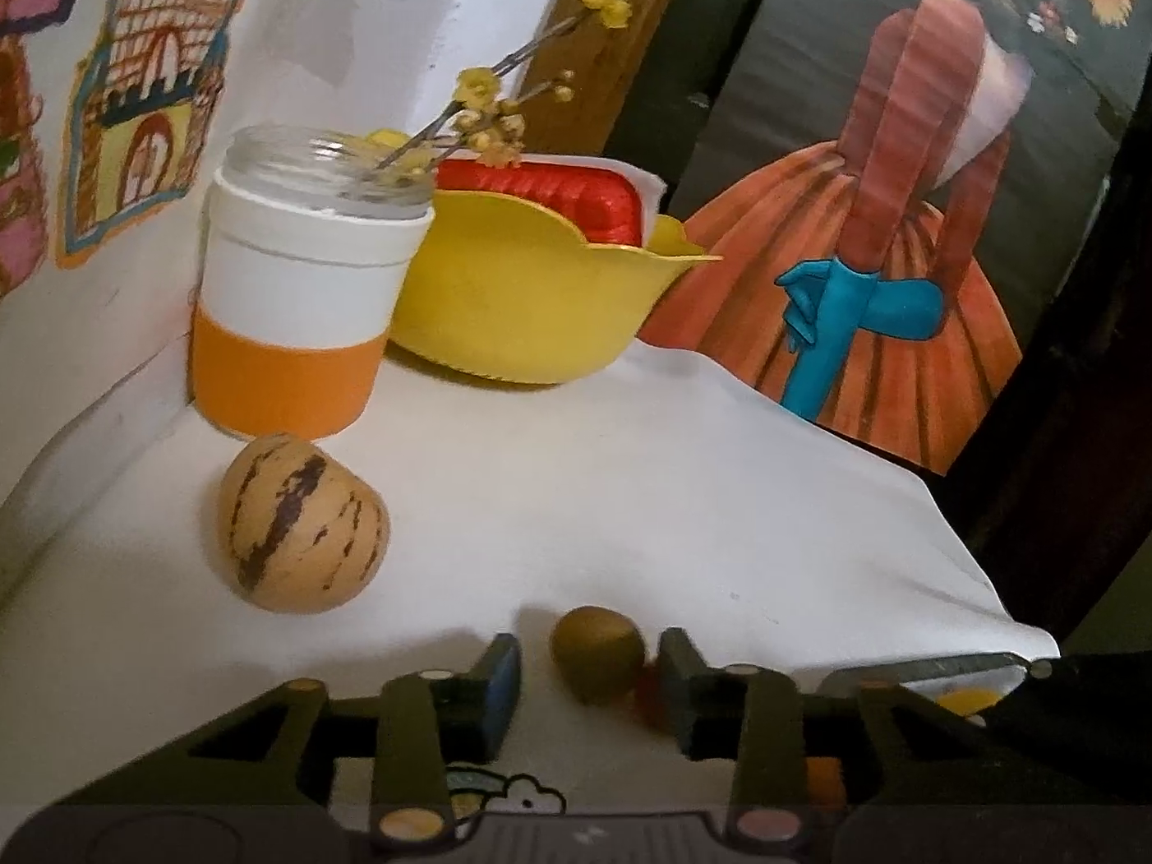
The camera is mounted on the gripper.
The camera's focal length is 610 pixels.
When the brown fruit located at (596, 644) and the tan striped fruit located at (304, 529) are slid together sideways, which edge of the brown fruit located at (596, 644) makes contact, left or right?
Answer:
Left.
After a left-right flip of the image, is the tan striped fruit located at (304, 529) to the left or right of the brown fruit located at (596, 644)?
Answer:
Right.
